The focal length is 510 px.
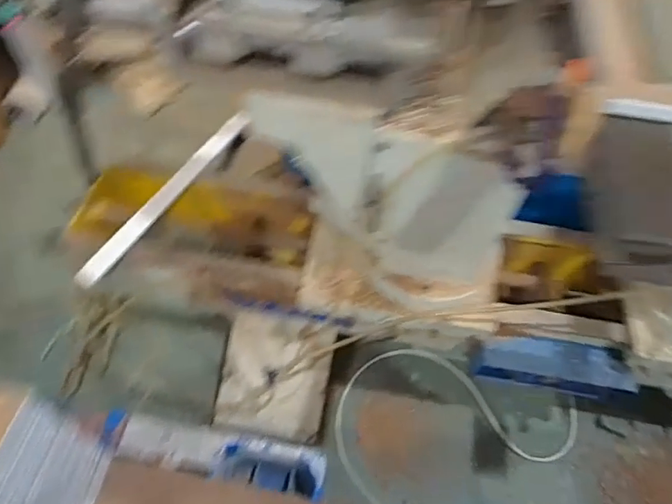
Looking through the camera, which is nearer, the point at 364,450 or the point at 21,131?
the point at 364,450

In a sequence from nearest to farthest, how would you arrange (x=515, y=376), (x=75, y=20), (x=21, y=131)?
(x=75, y=20), (x=515, y=376), (x=21, y=131)

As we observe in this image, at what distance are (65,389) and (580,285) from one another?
3.787ft

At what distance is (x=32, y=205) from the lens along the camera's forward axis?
154.3cm

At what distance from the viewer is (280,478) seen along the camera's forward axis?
1052mm

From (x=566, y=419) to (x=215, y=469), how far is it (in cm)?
78.9

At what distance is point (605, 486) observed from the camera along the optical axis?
1105 mm

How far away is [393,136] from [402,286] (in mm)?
318

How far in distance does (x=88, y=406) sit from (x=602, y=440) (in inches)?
45.71

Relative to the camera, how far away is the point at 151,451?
97.0 cm

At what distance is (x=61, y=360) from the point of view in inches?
48.18

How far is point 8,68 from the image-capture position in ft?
5.715

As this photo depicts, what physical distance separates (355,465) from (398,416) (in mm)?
145

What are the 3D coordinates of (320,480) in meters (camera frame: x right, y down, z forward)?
(-0.029, 0.429, 0.957)

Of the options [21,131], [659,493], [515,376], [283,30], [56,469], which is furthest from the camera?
[21,131]

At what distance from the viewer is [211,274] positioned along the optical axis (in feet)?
3.263

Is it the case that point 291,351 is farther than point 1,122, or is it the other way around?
point 1,122

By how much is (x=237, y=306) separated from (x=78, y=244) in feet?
1.114

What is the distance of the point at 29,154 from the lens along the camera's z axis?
5.069 feet

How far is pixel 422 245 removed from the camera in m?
0.866

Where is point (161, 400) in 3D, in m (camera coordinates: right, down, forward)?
(-0.395, 0.336, 1.152)

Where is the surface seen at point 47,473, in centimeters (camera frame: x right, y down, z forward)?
(-42.0, 32.4, 74.3)

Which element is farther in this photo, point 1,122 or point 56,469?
point 1,122
